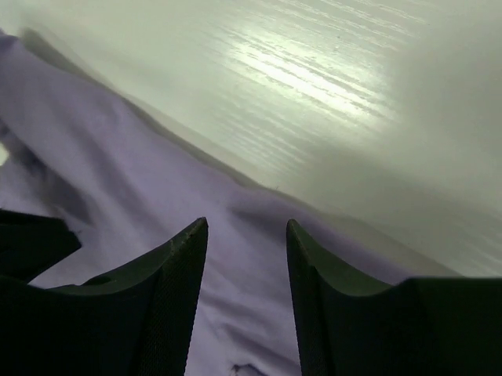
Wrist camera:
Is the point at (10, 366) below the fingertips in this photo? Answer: Yep.
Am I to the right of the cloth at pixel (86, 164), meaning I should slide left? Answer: yep
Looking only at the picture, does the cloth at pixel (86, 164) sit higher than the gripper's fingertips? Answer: Yep.
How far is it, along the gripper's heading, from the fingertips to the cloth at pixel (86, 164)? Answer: 6.2 cm forward.
